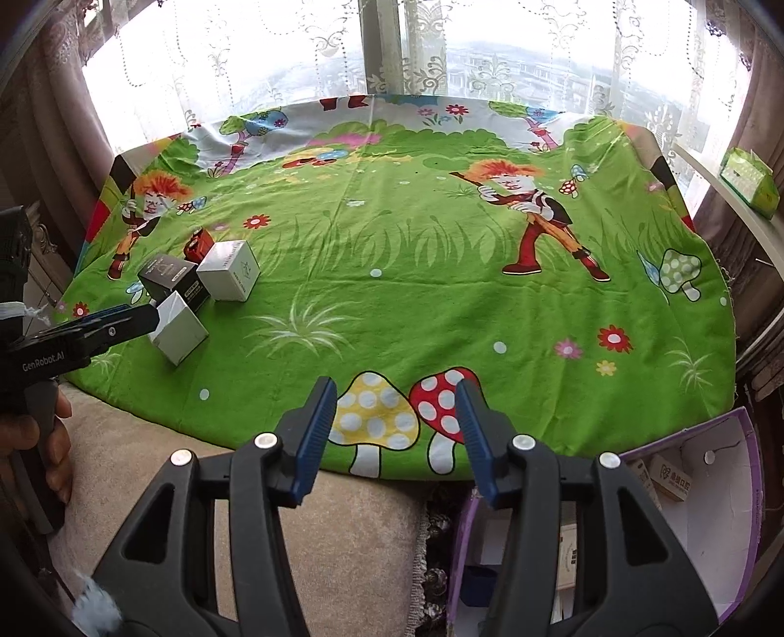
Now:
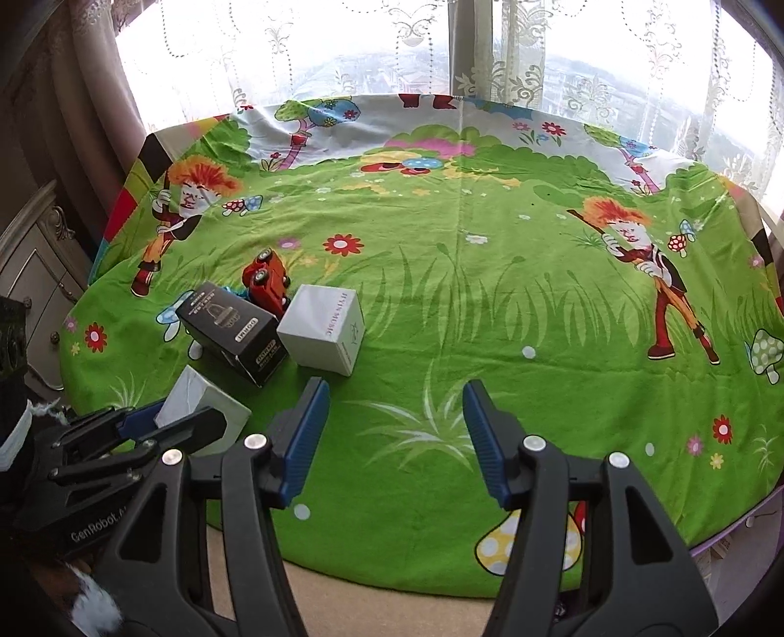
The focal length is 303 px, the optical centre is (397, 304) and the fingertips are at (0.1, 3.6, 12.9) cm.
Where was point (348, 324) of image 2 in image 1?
[240, 261]
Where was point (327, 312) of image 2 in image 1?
[226, 254]
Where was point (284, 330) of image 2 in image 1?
[200, 269]
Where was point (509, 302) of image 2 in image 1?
[368, 241]
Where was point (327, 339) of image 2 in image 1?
[222, 269]
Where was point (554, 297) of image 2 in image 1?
[411, 234]
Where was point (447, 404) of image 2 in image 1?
[305, 311]
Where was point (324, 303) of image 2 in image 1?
[225, 250]
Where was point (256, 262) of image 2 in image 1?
[192, 237]
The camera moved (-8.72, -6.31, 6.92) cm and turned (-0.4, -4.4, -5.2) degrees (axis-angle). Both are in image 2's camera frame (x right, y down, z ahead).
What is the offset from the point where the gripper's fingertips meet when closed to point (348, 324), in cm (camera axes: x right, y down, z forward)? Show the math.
In image 1: (240, 261)
Lens distortion: too large to triangulate
Depth ≈ 18.1 cm
Right of the camera = (x - centre x) * depth / focal length = (348 - 397) * 18.1 / 303 = -2.9 cm
Down from the camera = (y - centre y) * depth / focal length = (324 - 304) * 18.1 / 303 = 1.2 cm
From the fingertips = (right, down, depth) - fingertips = (-2.9, 1.2, 18.1) - (0.1, 3.6, 12.9) = (-3.0, -2.4, 5.2) cm
Between the fingers? no
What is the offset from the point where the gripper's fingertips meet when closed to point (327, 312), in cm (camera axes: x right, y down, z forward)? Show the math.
In image 1: (226, 254)
Lens distortion: too large to triangulate
Depth ≈ 17.7 cm
Right of the camera = (x - centre x) * depth / focal length = (327 - 397) * 17.7 / 303 = -4.1 cm
Down from the camera = (y - centre y) * depth / focal length = (312 - 304) * 17.7 / 303 = 0.5 cm
From the fingertips = (right, down, depth) - fingertips = (-4.1, 0.5, 17.7) - (0.1, 3.6, 12.9) = (-4.2, -3.1, 4.8) cm
Between the fingers? no
